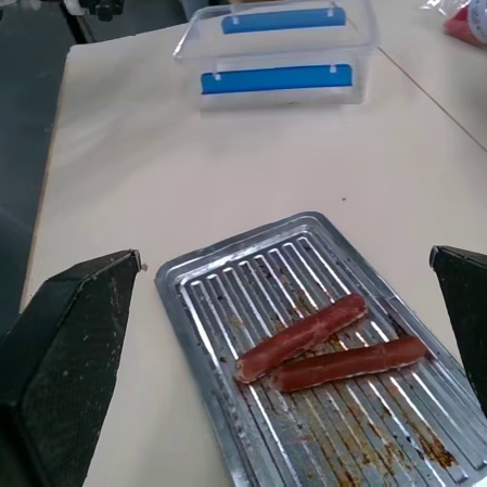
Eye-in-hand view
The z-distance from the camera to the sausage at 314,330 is 10 inches.
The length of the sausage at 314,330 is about 3 inches.
